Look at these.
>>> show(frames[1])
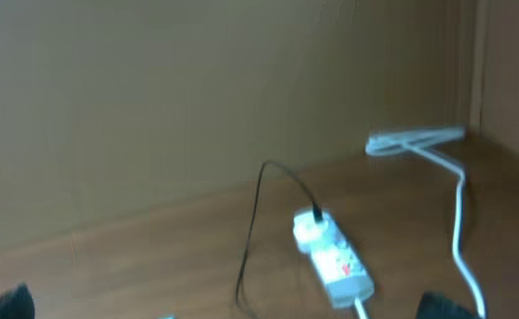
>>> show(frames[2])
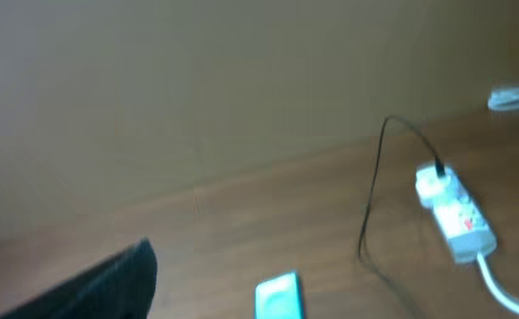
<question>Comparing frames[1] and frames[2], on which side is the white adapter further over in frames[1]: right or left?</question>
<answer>left</answer>
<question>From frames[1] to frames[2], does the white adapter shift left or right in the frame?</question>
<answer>right</answer>
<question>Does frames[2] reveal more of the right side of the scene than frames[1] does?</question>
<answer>no</answer>
